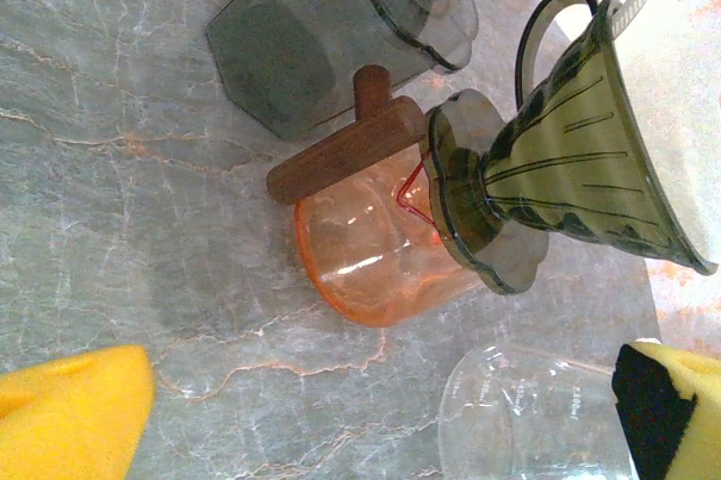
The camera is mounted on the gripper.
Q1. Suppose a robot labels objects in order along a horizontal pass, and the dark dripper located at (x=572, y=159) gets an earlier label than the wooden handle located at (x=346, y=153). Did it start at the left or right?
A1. right

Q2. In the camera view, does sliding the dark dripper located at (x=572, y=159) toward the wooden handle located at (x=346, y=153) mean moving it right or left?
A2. left

